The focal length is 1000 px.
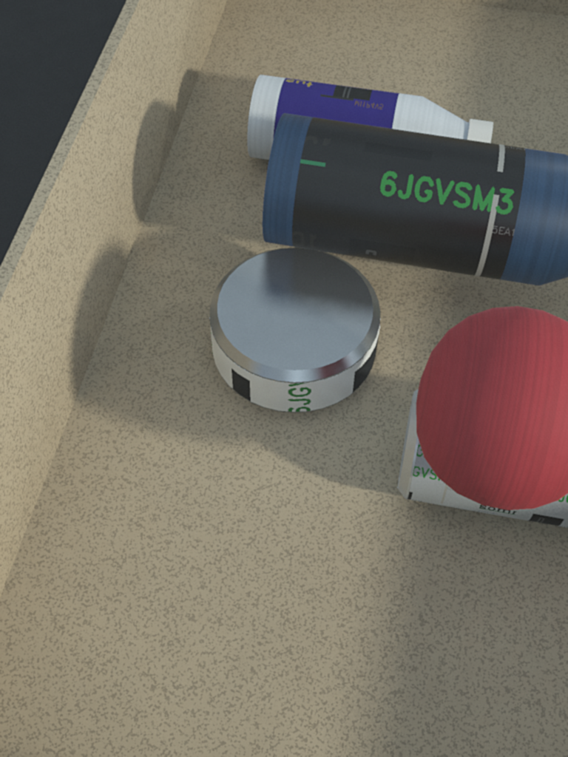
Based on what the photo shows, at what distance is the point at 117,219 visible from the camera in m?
0.53

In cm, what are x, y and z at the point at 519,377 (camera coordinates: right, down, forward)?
(8.4, 0.0, 35.8)

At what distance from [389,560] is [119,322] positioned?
0.19 metres

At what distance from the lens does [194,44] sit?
2.046 ft

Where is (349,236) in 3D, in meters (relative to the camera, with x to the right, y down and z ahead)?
(0.032, -0.069, 0.488)

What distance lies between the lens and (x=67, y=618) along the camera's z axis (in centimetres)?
43.9

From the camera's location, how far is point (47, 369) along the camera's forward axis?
0.46m

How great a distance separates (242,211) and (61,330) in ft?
0.51

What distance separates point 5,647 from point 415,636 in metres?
0.18

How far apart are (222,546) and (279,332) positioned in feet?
0.35

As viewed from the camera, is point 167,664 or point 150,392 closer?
point 167,664

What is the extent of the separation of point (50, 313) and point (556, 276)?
242 millimetres

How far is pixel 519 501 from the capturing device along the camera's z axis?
0.38 m

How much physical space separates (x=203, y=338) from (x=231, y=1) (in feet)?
0.95

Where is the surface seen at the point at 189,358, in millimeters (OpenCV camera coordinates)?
(-49, -10, 519)

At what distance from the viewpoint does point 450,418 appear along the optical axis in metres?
0.37

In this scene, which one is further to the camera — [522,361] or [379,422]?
[379,422]

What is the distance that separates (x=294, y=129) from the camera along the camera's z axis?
0.48 metres

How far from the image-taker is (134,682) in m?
0.42

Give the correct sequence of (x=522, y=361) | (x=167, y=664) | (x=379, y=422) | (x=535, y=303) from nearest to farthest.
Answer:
(x=522, y=361) < (x=167, y=664) < (x=379, y=422) < (x=535, y=303)

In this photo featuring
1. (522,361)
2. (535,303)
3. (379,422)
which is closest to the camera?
(522,361)

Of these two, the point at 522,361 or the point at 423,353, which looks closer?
the point at 522,361

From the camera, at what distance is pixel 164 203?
0.58 meters
